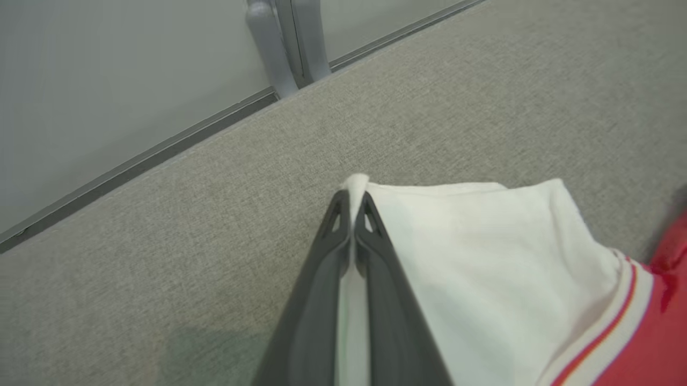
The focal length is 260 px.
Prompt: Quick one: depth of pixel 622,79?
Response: about 167 mm

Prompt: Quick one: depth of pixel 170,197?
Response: about 140 mm

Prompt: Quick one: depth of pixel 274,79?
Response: about 459 mm

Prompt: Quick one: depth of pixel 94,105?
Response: about 340 mm

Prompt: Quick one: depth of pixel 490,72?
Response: about 171 mm

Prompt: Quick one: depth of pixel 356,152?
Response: about 147 mm

